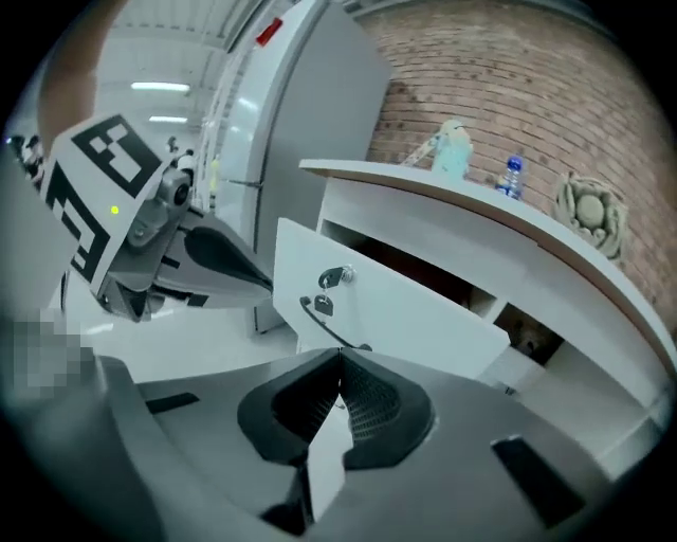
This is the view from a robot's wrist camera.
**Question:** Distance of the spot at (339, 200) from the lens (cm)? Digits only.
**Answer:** 26

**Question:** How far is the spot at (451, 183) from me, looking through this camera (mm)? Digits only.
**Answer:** 111

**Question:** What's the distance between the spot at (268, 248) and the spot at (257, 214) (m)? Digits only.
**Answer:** 0.14

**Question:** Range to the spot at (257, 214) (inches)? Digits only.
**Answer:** 18

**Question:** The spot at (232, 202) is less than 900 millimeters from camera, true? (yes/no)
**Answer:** Yes

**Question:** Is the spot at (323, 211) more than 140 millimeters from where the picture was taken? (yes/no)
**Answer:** Yes

